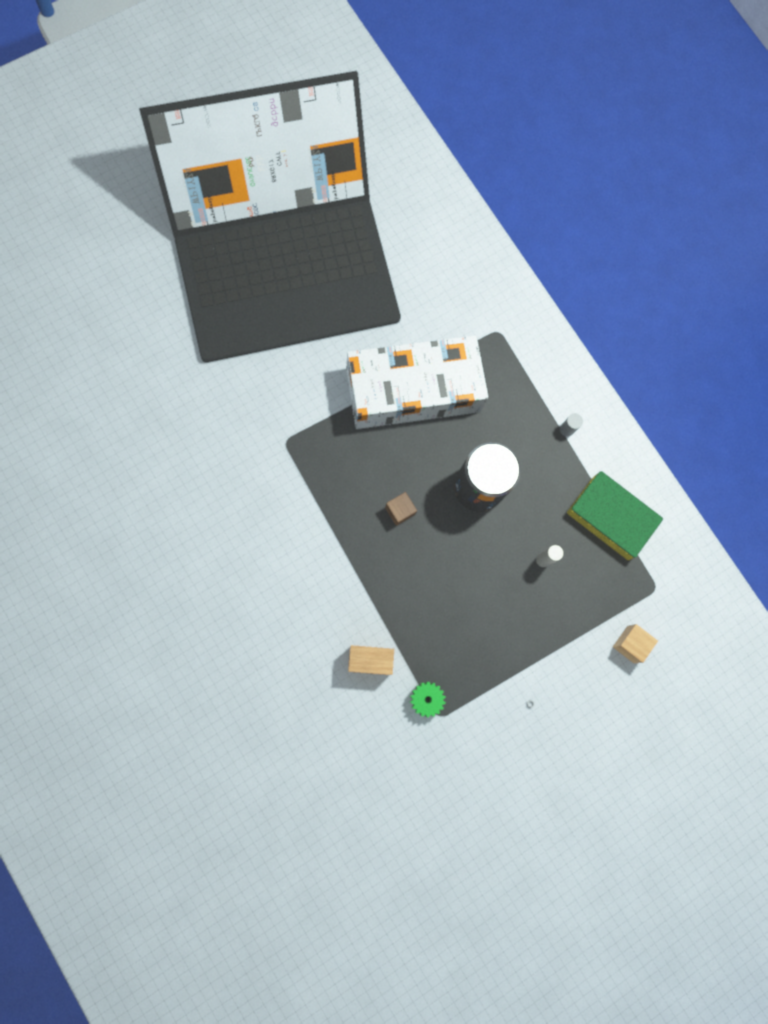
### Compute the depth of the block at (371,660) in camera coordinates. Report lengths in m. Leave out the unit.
1.15

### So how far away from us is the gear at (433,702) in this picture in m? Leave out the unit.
1.17

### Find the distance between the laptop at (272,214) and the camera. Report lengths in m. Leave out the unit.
1.30

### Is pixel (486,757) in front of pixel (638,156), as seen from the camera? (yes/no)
yes

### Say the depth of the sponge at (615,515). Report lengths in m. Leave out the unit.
1.23

